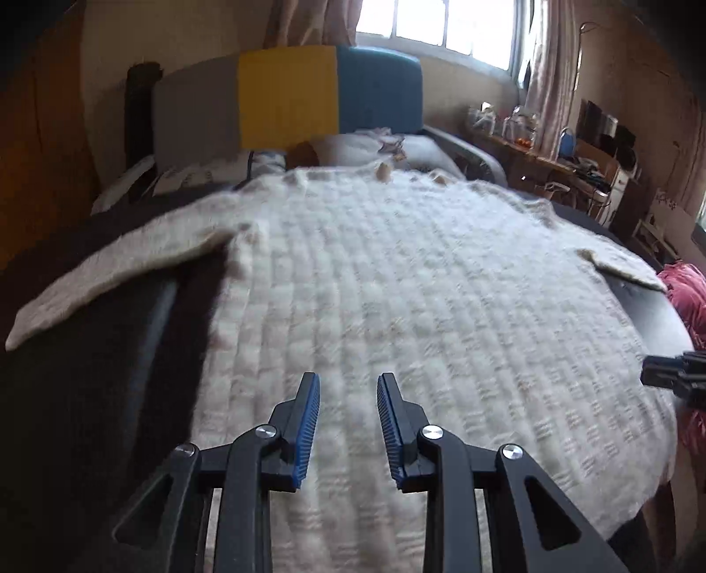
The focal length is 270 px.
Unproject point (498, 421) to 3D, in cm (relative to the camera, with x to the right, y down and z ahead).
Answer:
(8.7, 6.5, 12.9)

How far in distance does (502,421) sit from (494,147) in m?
1.586

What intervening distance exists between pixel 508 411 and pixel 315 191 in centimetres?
31.8

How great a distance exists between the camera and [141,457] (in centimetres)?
11.4

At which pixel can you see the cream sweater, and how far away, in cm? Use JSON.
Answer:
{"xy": [397, 287], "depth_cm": 20.5}

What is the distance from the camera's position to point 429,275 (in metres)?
0.219

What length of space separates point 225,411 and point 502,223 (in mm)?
379

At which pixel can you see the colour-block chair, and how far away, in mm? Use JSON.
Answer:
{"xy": [291, 97], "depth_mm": 776}

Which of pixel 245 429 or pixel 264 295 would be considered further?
pixel 264 295

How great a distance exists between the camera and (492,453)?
6.9 cm

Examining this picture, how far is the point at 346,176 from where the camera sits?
14.43 inches

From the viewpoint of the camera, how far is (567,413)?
12.8cm

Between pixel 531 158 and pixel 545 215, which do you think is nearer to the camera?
pixel 545 215

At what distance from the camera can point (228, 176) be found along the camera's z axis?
67.7 cm

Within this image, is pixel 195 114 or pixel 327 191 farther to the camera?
pixel 195 114

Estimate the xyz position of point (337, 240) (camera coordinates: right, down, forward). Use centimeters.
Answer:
(-0.9, -6.3, 24.7)

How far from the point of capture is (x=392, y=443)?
0.080 m

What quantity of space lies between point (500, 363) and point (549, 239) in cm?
28.0

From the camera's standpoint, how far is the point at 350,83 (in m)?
0.785
